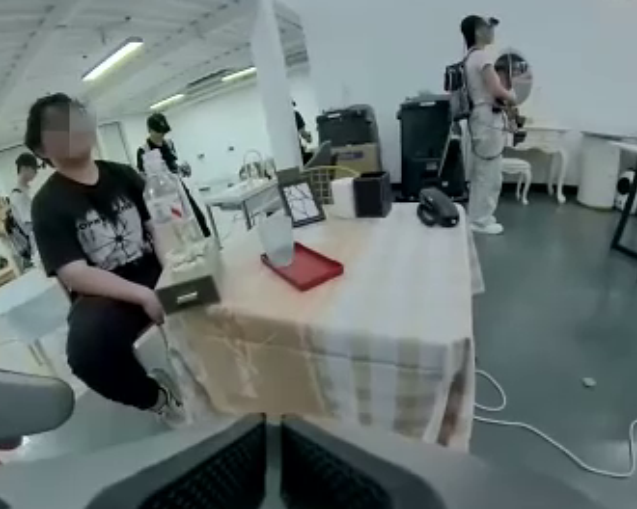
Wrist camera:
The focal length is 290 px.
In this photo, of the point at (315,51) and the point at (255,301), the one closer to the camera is the point at (255,301).
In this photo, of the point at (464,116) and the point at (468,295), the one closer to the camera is the point at (468,295).
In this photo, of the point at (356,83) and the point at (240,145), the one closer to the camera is the point at (356,83).
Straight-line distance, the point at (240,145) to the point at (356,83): 224 centimeters.
